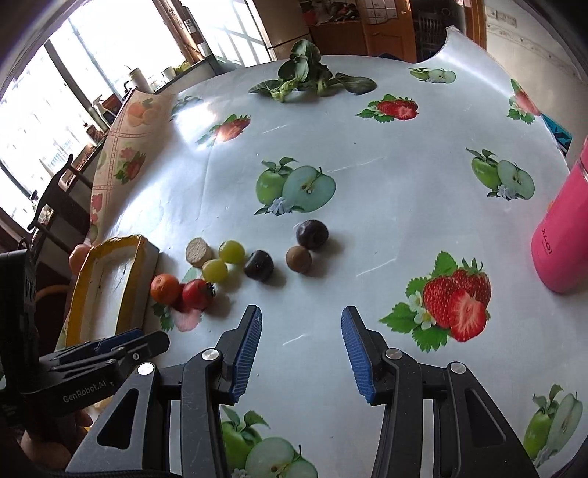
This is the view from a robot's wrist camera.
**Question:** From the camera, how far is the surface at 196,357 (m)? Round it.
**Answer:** Approximately 0.07 m.

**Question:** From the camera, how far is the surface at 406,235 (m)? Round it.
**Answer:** Approximately 0.18 m.

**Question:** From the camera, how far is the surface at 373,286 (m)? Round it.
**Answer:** Approximately 0.17 m.

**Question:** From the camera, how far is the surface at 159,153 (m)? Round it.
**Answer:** Approximately 0.35 m.

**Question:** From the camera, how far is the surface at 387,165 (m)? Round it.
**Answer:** Approximately 0.22 m.

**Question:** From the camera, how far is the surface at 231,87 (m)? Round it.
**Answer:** Approximately 0.35 m.

